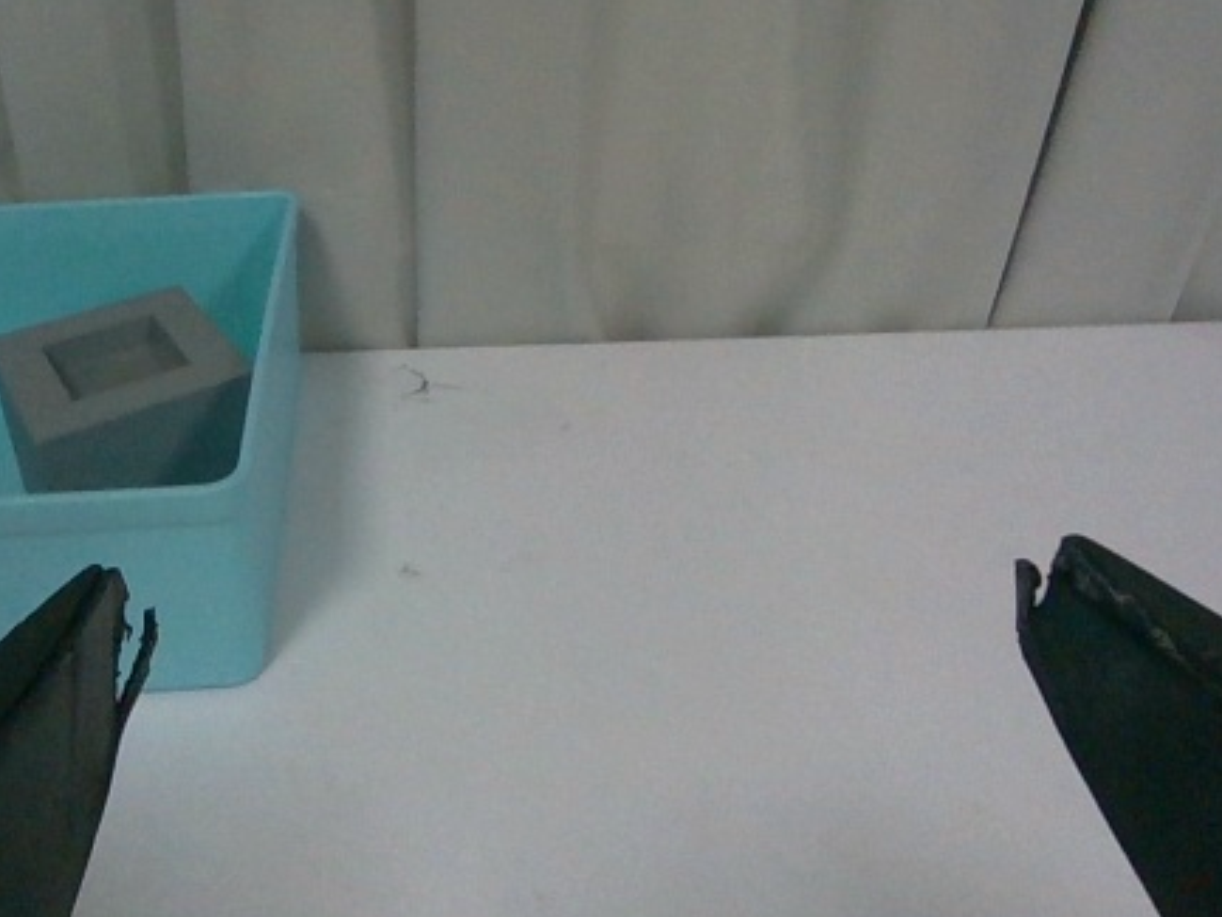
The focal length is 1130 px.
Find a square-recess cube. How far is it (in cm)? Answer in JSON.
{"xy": [125, 396], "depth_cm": 44.5}
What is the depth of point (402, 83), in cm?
54.6
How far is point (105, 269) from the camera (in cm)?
57.7
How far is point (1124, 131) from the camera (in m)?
0.558
